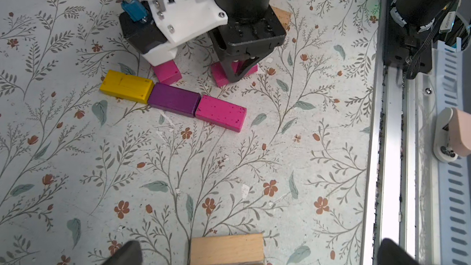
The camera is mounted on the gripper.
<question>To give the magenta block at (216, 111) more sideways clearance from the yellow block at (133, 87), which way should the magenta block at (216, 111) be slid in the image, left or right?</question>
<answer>Right.</answer>
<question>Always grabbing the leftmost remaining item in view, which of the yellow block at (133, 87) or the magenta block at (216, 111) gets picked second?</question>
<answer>The magenta block.</answer>
